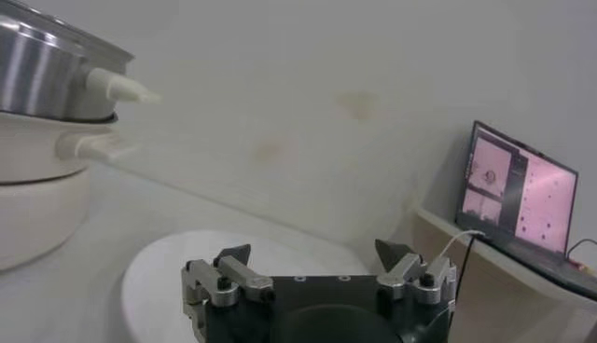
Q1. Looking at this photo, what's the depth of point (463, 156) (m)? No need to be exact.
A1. roughly 0.78 m

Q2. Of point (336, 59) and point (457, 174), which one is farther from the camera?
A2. point (457, 174)

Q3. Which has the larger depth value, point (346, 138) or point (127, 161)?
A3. point (346, 138)

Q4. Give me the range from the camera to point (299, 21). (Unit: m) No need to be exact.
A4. roughly 0.66 m

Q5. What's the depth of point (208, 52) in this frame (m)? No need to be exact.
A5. roughly 0.63 m

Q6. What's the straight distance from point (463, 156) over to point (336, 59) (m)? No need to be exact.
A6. roughly 0.41 m

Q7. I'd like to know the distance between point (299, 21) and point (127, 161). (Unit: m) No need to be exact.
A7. roughly 0.47 m

